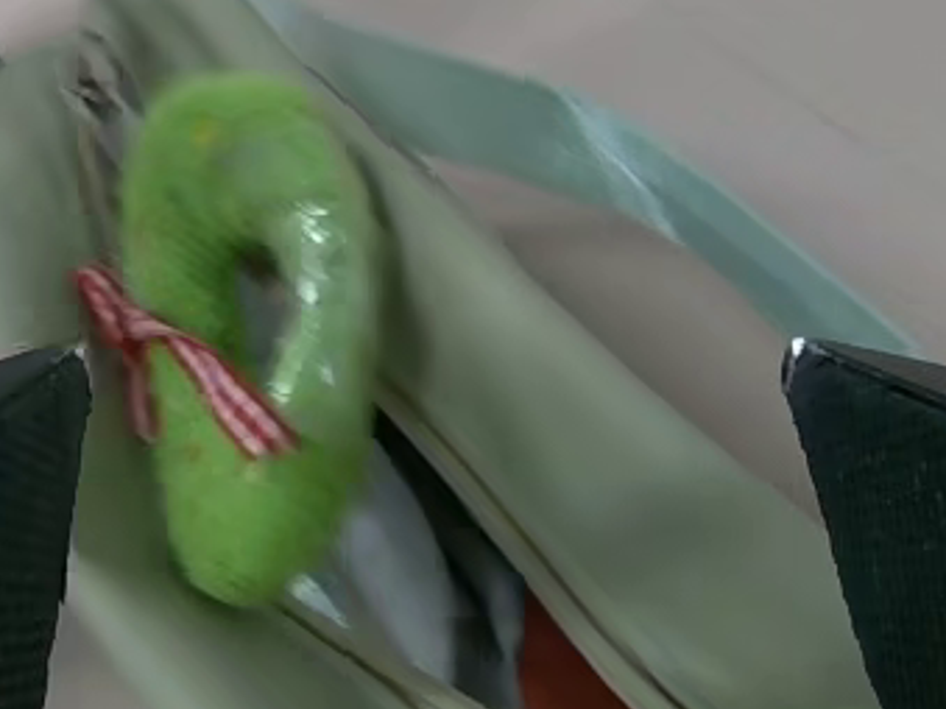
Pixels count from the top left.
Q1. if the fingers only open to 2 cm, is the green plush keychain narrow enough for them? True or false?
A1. False.

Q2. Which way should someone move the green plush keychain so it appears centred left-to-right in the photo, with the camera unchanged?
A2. right

